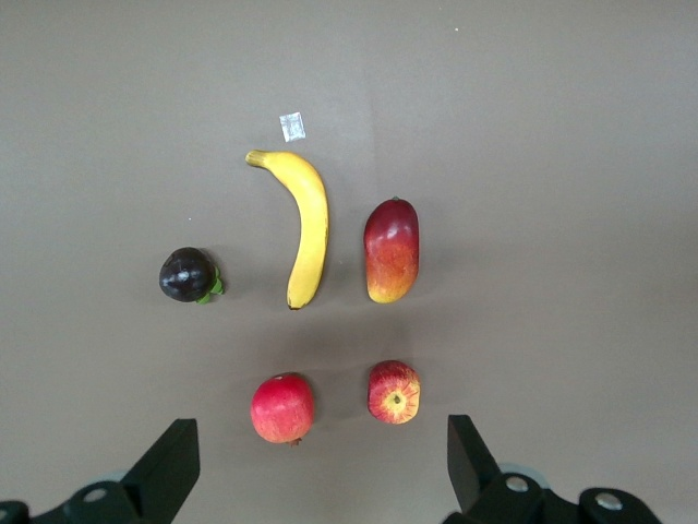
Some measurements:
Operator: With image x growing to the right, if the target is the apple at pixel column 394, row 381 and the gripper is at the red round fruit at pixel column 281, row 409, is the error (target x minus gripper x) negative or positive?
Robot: Positive
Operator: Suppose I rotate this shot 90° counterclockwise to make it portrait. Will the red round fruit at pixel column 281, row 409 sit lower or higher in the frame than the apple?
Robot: Lower
